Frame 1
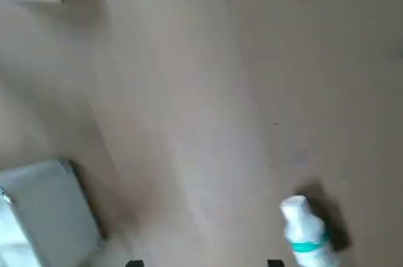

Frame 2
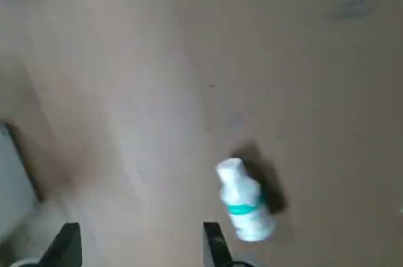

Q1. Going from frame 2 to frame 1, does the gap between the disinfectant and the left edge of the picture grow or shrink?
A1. grow

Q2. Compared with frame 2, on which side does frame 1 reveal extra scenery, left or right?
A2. left

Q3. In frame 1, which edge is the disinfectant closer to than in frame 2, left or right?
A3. right

